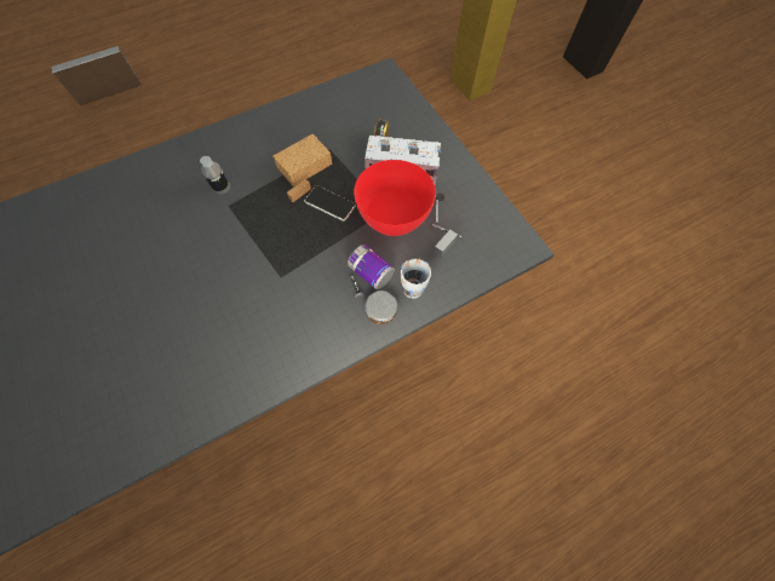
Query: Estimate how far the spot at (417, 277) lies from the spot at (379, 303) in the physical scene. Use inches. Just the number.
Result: 5.1
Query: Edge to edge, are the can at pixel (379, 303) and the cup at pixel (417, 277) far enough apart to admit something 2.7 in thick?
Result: no
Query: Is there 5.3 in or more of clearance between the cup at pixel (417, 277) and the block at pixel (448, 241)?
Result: no
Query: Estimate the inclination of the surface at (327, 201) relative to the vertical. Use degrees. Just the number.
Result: 90
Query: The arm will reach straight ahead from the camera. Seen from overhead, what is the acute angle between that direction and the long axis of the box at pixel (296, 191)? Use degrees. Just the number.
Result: 44
